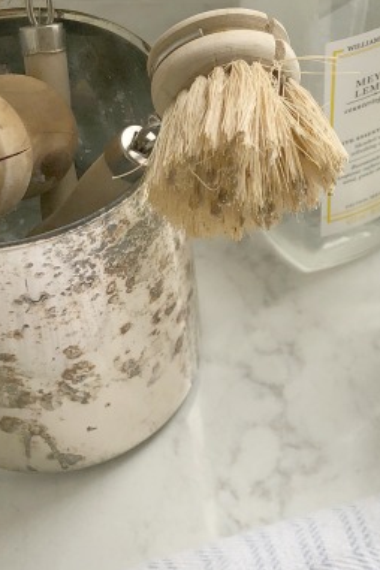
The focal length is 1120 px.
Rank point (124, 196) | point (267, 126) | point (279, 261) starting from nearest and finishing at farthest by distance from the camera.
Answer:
point (267, 126), point (124, 196), point (279, 261)

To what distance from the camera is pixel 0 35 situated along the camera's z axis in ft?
1.42

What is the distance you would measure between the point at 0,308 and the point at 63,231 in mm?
36

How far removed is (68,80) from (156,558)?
0.18 metres

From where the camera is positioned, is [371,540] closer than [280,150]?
No

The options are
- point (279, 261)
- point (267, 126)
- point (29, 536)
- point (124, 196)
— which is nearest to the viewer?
point (267, 126)

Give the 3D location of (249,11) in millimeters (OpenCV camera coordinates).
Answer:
(17, -81, 328)

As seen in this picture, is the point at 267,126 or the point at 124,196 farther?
the point at 124,196

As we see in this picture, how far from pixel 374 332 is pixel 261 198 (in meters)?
0.21

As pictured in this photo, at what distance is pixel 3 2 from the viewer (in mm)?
561

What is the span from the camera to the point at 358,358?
0.50 metres

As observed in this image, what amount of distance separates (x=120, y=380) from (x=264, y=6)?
0.56 ft

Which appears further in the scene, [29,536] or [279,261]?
[279,261]

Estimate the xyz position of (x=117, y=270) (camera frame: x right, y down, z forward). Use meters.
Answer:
(-0.02, -0.01, 0.38)

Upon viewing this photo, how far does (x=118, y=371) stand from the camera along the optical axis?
16.5 inches

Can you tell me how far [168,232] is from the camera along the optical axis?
0.40 meters

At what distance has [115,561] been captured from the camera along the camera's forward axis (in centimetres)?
44

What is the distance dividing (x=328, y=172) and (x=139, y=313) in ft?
0.36

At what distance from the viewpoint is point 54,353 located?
392 millimetres

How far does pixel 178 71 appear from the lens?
321 mm

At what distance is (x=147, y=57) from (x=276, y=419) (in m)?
0.17

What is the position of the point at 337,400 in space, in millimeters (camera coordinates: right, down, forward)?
(63, 49, 482)

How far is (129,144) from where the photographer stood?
37cm
